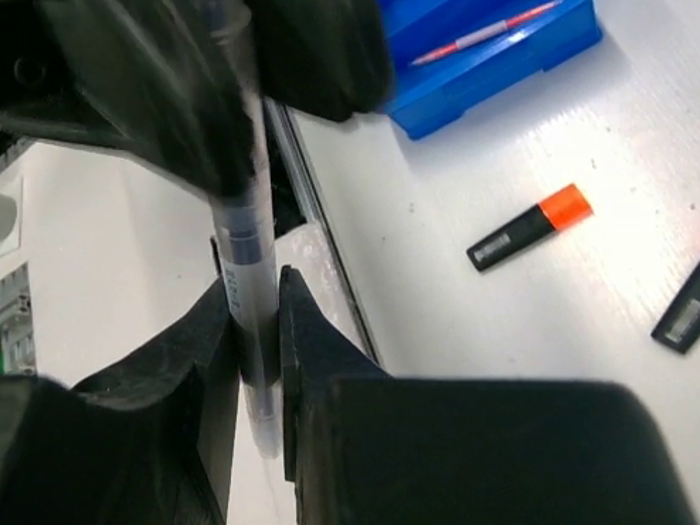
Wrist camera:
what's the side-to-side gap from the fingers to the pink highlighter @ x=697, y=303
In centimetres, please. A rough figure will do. Right by 30 cm
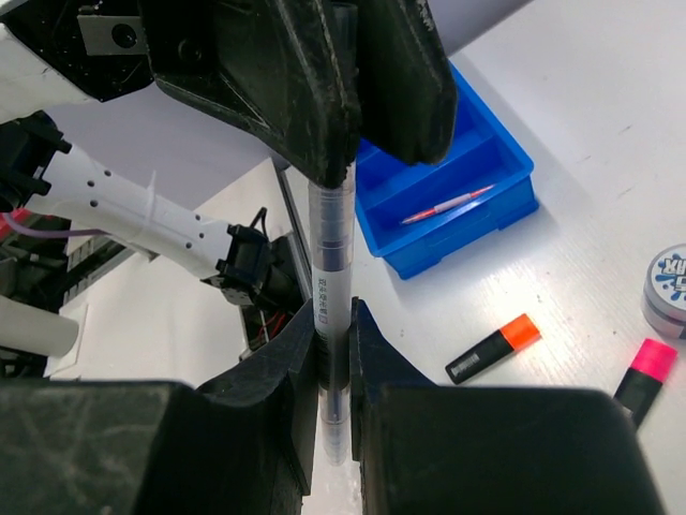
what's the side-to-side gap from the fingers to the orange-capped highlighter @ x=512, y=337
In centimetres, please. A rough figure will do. Right by 17 cm
